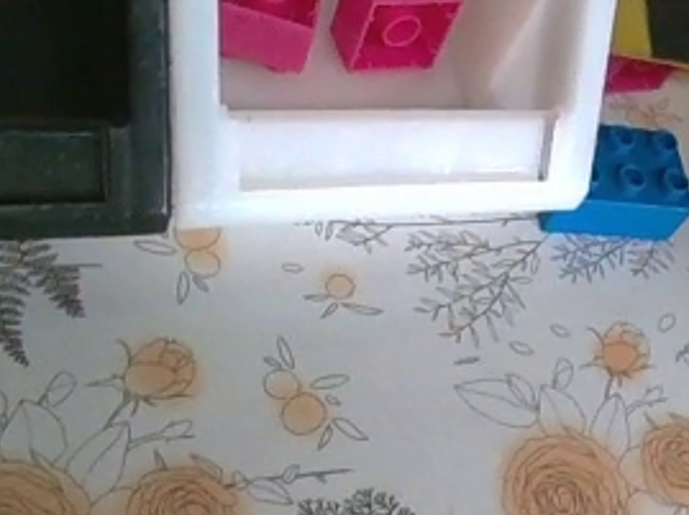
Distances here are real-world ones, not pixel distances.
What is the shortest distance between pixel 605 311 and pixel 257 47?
0.441 feet

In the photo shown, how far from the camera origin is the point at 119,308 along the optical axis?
0.271 metres

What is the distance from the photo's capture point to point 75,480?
243 mm

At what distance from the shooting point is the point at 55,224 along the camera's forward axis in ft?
0.810

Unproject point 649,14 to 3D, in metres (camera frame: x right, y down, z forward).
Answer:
(0.093, -0.074, 0.306)

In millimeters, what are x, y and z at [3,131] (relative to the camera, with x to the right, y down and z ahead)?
(-77, -28, 237)

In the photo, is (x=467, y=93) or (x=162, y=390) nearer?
(x=162, y=390)

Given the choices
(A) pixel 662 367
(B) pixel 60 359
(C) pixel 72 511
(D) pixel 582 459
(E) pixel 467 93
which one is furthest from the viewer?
(E) pixel 467 93

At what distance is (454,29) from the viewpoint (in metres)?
0.344

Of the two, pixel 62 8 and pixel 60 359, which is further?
pixel 62 8

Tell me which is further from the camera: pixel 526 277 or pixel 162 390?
pixel 526 277

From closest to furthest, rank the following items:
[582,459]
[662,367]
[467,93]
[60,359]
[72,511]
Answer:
[72,511]
[60,359]
[582,459]
[662,367]
[467,93]

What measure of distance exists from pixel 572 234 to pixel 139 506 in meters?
0.162

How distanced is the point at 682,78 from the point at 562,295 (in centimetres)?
12.3

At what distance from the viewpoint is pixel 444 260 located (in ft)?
1.004

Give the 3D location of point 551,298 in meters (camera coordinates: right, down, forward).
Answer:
(0.065, 0.013, 0.308)

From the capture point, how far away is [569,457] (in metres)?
0.280

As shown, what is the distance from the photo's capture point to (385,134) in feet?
0.879

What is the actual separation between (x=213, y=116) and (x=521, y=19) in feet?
0.355

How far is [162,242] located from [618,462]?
0.476 feet

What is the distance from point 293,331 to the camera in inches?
11.03

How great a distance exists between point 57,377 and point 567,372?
14.4cm

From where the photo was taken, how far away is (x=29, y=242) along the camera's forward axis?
0.275 m
